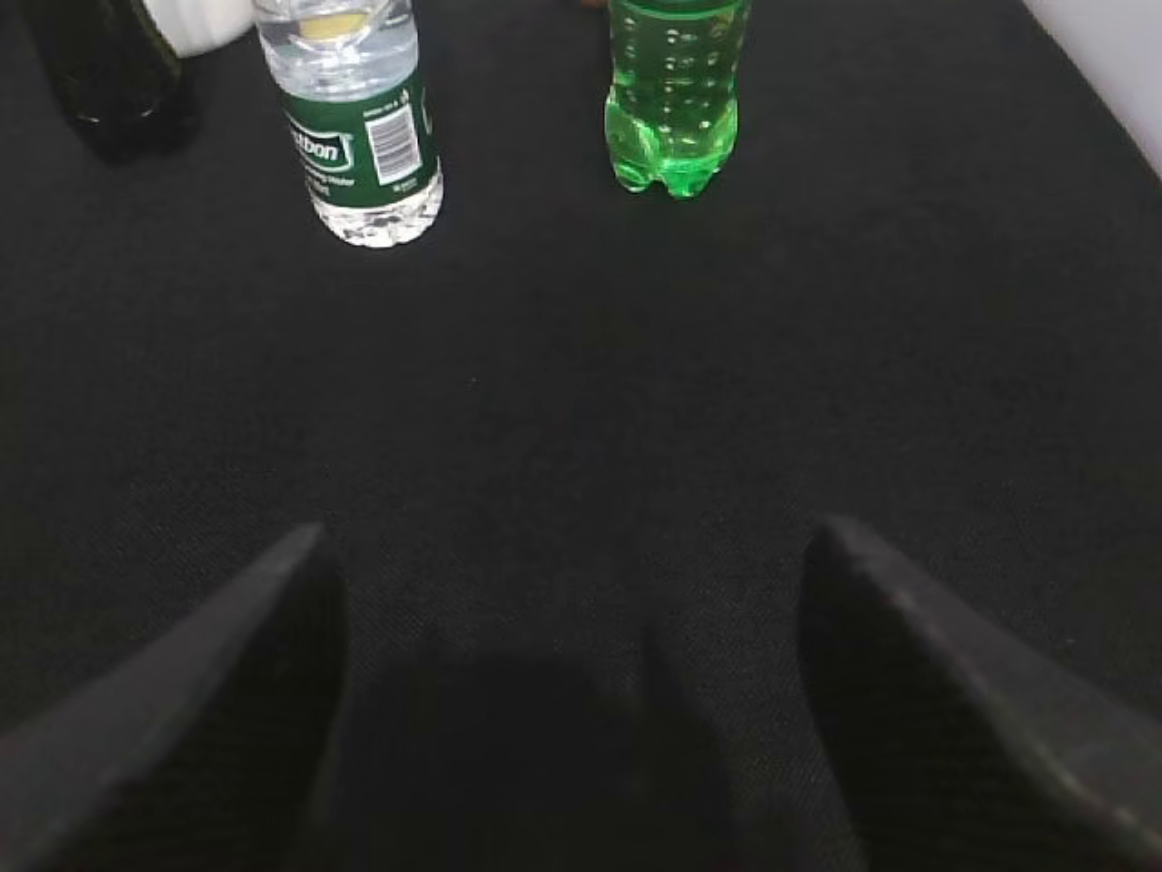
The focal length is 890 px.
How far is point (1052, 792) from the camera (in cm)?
6.8
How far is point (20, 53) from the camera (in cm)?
45.5
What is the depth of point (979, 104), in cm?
42.3
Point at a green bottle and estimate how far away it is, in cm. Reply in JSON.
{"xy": [678, 89], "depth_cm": 35.9}
